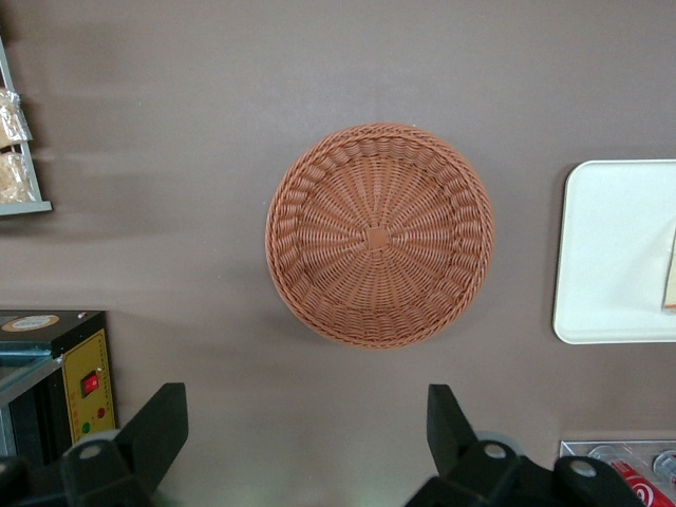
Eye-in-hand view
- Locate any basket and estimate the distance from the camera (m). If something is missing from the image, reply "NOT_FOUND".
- (378, 233), 0.564 metres
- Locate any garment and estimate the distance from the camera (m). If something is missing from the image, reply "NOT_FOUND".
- NOT_FOUND
